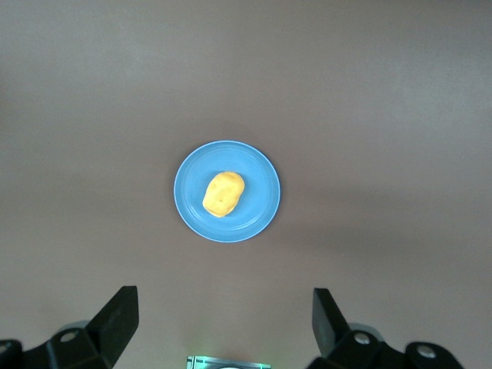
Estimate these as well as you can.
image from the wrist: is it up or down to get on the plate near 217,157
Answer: up
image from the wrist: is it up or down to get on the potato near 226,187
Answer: up
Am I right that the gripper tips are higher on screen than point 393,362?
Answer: yes
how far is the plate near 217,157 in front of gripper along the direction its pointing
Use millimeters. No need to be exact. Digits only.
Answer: 408
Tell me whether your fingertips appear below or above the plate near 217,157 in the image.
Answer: below
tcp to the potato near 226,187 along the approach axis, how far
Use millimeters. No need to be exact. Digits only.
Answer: 370
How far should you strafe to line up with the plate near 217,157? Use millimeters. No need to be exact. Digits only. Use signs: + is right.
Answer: -42
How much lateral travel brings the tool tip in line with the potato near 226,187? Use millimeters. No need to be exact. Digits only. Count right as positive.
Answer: -24
